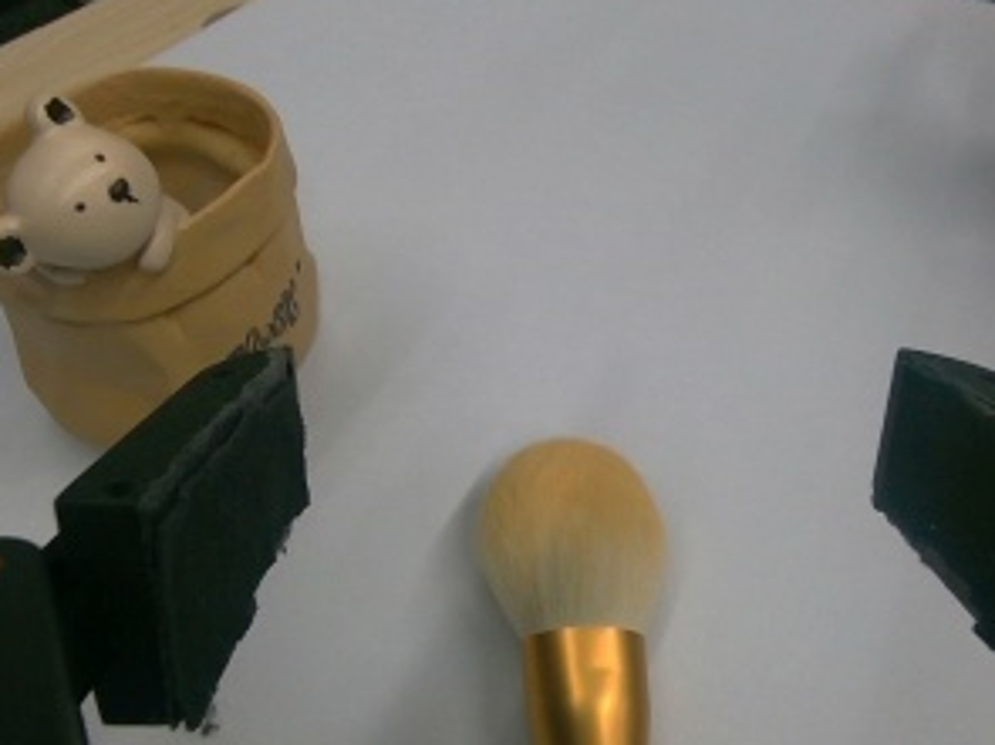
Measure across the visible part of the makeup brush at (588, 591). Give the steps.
True size ≈ 4.0 cm
Edges: (494, 591), (659, 591)
Apparent size = 659 − 494 = 165 px
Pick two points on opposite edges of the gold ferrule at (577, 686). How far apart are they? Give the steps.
True size ≈ 2.7 cm
Edges: (527, 686), (645, 686)
Apparent size = 645 − 527 = 118 px
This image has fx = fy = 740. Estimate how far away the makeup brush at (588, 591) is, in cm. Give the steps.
Depth = focal length × true size ÷ apparent size = 740 × 4.0 ÷ 165 = 17.9 cm
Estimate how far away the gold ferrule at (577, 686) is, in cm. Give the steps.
Depth = focal length × true size ÷ apparent size = 740 × 2.7 ÷ 118 = 16.9 cm
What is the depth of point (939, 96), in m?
0.371
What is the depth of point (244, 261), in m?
0.181
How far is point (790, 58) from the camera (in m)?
0.381
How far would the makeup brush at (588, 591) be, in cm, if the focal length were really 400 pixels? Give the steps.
Depth = focal length × true size ÷ apparent size = 400 × 4.0 ÷ 165 = 9.7 cm
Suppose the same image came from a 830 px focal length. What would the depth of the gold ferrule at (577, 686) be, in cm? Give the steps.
Depth = focal length × true size ÷ apparent size = 830 × 2.7 ÷ 118 = 19.0 cm
